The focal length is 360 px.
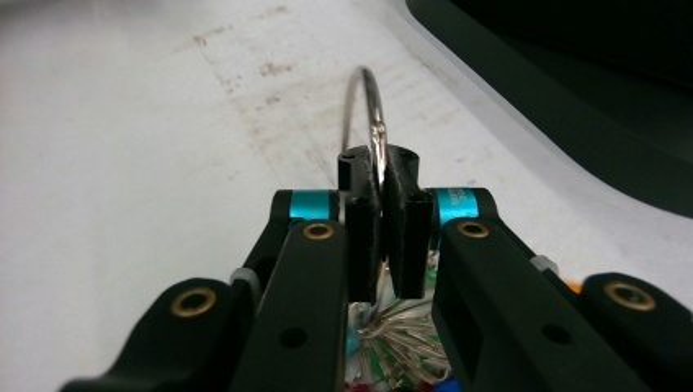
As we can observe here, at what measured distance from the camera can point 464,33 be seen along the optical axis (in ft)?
0.71

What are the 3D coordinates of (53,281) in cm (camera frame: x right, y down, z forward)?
(-13.3, 3.9, 16.0)

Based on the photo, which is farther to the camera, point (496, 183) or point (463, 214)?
point (496, 183)

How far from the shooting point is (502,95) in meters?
0.21

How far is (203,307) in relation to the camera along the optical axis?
2.29 inches

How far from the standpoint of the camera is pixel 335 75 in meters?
0.23

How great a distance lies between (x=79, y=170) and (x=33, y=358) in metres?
0.10

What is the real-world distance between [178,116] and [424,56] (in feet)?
0.53

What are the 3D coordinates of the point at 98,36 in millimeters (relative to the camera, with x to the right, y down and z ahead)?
(-193, -124, 274)

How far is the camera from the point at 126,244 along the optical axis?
0.17 metres

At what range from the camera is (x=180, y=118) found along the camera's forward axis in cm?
21.6

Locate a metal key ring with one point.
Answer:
(365, 115)

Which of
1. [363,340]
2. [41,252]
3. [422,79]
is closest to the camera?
[363,340]

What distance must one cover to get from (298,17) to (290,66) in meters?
0.06

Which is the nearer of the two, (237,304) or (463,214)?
(237,304)

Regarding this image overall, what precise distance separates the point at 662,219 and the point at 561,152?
5.2 cm

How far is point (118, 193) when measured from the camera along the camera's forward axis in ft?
0.61

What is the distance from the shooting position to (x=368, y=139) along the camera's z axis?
196mm
